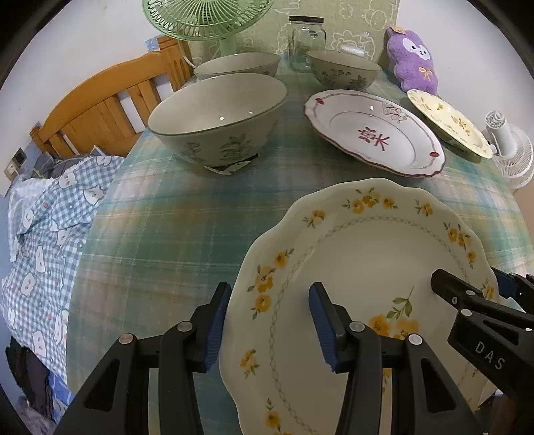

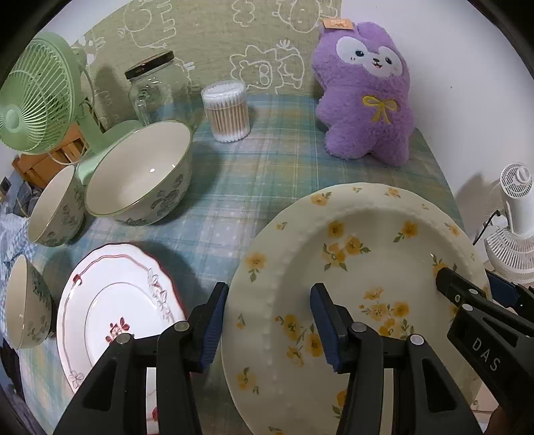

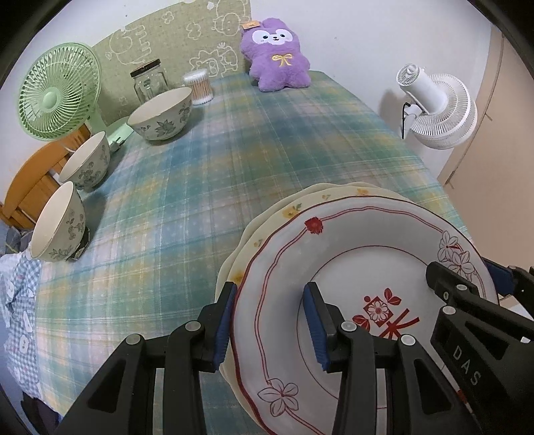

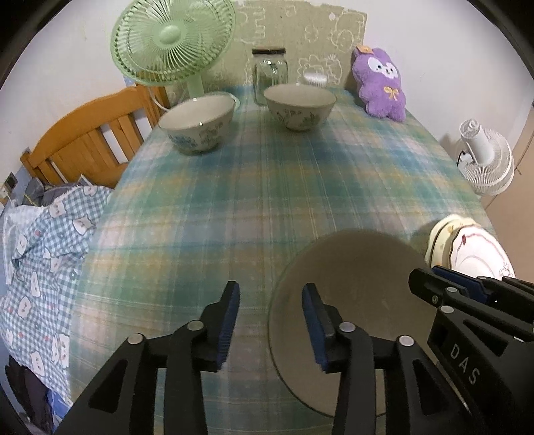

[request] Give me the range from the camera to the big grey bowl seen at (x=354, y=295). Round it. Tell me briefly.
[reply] That's 13 centimeters.
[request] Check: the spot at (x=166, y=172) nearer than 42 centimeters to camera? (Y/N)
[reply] Y
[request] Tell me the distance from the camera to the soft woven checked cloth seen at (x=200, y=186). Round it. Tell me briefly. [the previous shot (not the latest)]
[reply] Estimated at 23 centimeters.
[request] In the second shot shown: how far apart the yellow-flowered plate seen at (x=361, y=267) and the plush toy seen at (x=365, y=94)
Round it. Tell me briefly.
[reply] I'd say 19 centimeters.
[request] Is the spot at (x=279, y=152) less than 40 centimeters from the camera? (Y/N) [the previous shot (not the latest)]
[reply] Y
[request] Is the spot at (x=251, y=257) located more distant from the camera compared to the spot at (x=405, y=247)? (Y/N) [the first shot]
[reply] N
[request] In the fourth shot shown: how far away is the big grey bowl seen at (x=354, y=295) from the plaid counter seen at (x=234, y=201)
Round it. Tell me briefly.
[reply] They're about 18 centimeters apart.
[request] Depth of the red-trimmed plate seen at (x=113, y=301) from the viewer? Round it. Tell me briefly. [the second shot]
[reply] About 15 centimeters.
